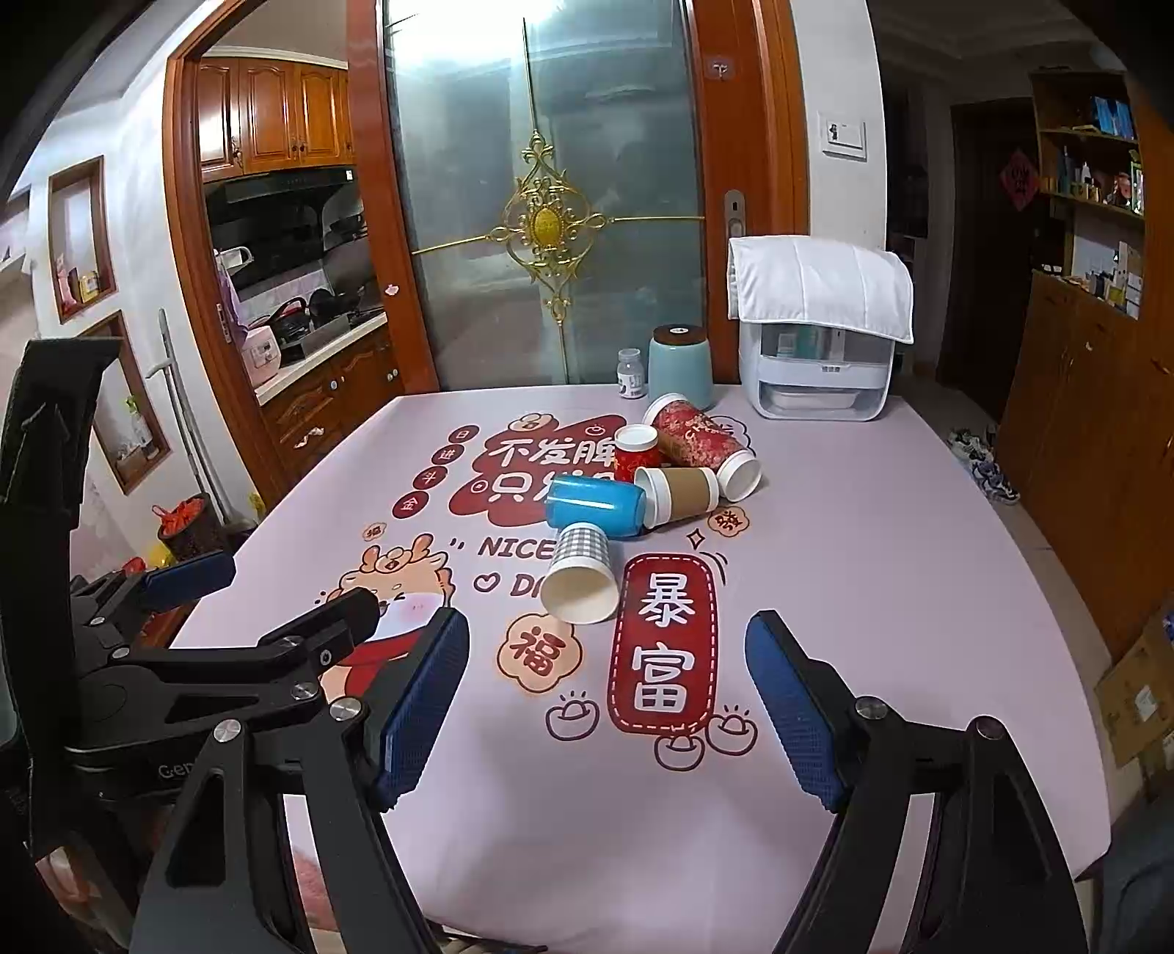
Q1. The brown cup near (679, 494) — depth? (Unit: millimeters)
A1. 497 mm

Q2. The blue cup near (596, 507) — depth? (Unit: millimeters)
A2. 490 mm

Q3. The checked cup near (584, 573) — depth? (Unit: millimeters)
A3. 407 mm

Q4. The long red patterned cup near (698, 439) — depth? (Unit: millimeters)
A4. 557 mm

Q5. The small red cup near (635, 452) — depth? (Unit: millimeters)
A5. 544 mm

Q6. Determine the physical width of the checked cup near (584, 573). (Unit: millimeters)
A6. 60 mm

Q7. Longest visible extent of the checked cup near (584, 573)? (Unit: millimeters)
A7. 100 mm

